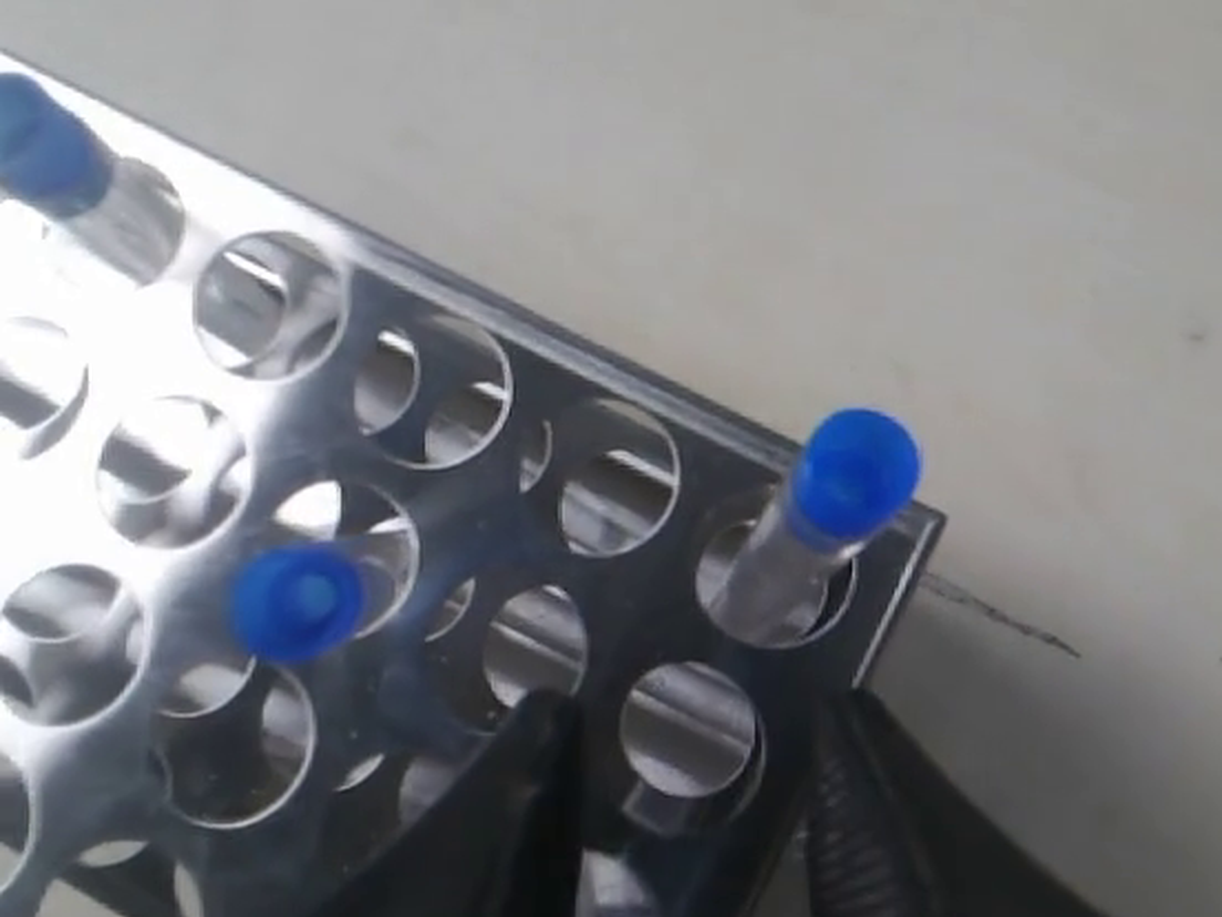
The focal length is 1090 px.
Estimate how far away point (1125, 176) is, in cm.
24.1
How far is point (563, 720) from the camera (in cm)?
10.6
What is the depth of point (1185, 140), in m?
0.241
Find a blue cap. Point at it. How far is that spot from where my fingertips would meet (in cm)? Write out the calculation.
Where the fingertips would meet: pixel (700, 767), depth ≈ 12.0 cm
Blue cap: pixel (297, 599), depth ≈ 10.8 cm
Ahead = object depth - fingertip depth = 10.8 - 12.0 = -1.2 cm
Right of the fingertips ≈ -4.0 cm
Down from the fingertips ≈ -2.0 cm
Total distance = √(ahead² + right² + down²) = √((-1.2)² + (-4.0)² + (-2.0)²) = 4.6 cm
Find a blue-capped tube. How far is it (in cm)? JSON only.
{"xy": [853, 477], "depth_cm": 10.7}
